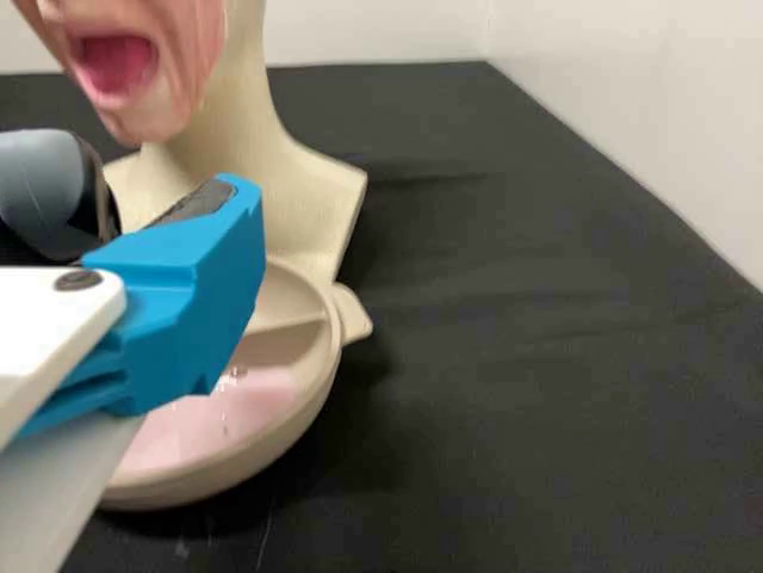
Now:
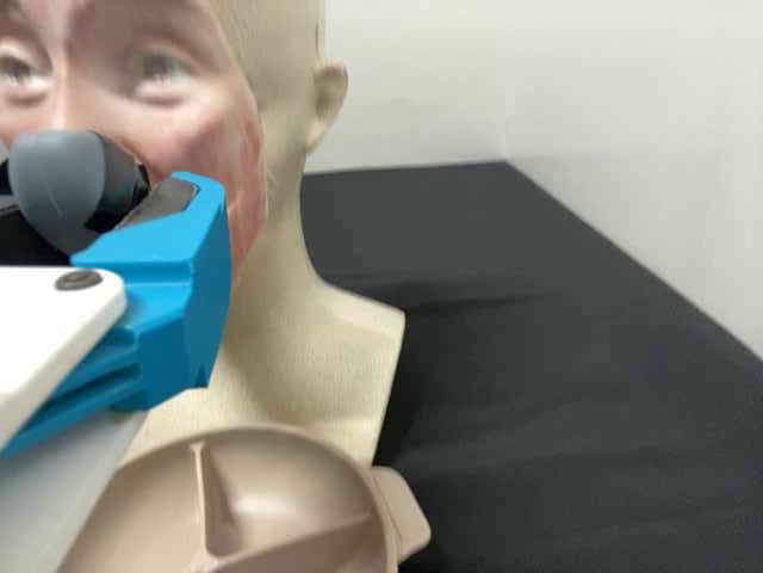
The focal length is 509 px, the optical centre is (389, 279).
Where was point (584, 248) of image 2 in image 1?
[548, 138]
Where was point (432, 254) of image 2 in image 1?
[402, 140]
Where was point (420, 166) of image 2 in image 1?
[398, 63]
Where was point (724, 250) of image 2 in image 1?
[669, 127]
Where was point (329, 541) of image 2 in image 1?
[287, 334]
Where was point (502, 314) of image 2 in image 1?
[462, 189]
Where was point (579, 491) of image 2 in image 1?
[509, 317]
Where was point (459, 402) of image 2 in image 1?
[414, 255]
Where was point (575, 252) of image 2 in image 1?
[539, 140]
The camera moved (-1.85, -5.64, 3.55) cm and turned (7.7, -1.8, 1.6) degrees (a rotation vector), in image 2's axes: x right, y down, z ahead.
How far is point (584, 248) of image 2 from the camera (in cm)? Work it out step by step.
Same point in image 1: (548, 138)
Lens distortion: small
With the camera's turn undone = (548, 138) rotated by (-7.7, 1.8, -1.6) degrees = (558, 204)
Disparity in y = 204 - 248 = -44 px
Pixels from centre = 204 - 279 = -75 px
Depth = (focal length * move down - pixels from centre * move ahead) / disparity = (509 * (-5.64) - (-75) * 3.55) / (-44) = (-2870.76 - (-266.25)) / (-44) = -2604.51 / (-44) = 59.2 cm
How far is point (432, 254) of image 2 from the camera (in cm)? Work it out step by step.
Same point in image 1: (402, 140)
Lens distortion: small
With the camera's turn undone = (402, 140) rotated by (-7.7, 1.8, -1.6) degrees = (415, 211)
Disparity in y = 211 - 254 = -43 px
Pixels from centre = 211 - 279 = -68 px
Depth = (focal length * move down - pixels from centre * move ahead) / disparity = (509 * (-5.64) - (-68) * 3.55) / (-43) = (-2870.76 - (-241.4)) / (-43) = -2629.36 / (-43) = 61.1 cm
